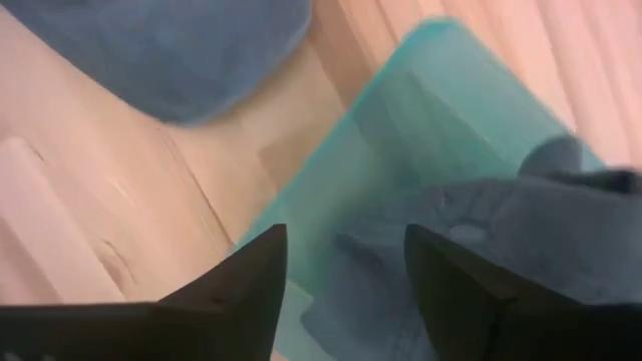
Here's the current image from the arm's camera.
Find a teal bin and give the pixel.
Answer: x=402, y=130
